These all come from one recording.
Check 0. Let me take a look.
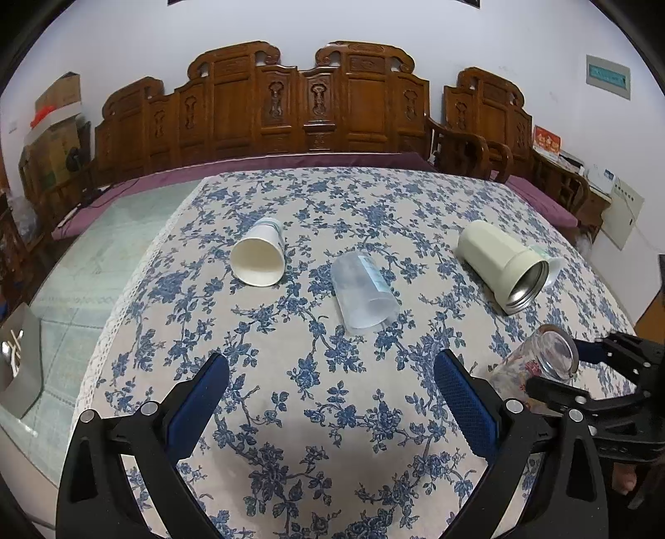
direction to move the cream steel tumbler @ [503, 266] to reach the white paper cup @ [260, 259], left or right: left
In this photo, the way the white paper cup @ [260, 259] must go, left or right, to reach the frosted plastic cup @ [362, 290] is right.
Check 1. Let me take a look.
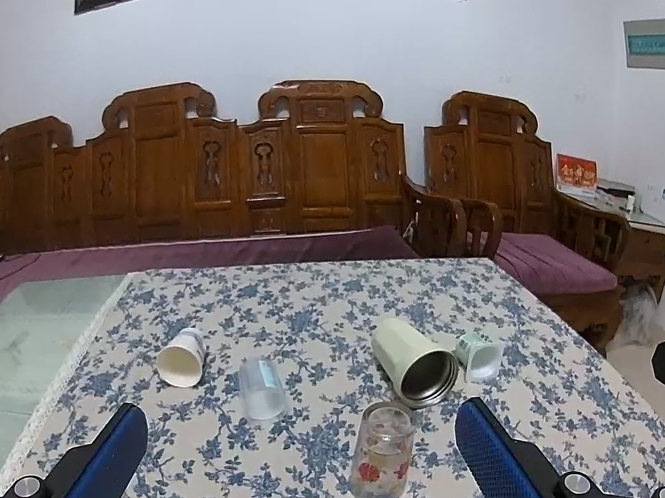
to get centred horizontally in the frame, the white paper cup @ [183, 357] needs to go right.
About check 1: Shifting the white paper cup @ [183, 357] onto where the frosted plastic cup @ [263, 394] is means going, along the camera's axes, 12.4 cm to the right, 3.3 cm down and 6.9 cm back.
